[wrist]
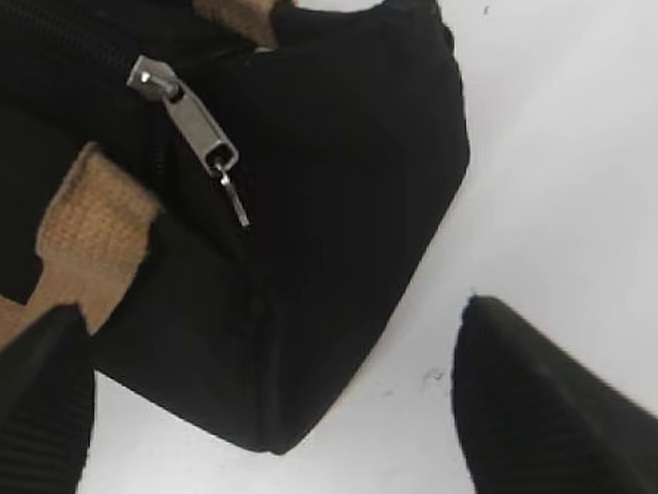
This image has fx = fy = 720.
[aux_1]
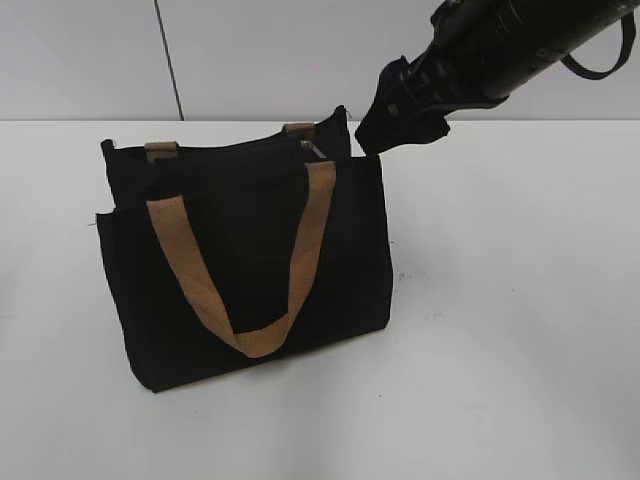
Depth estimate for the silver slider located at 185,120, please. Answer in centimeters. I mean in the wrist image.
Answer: 16.3 centimetres
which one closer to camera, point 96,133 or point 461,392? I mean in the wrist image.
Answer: point 461,392
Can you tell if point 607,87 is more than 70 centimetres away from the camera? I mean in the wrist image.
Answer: no
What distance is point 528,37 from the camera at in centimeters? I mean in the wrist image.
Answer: 31.8 centimetres
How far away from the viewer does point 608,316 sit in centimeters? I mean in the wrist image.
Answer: 30.8 centimetres
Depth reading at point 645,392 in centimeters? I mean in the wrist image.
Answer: 30.3 centimetres
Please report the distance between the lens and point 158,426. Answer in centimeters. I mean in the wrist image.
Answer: 32.2 centimetres
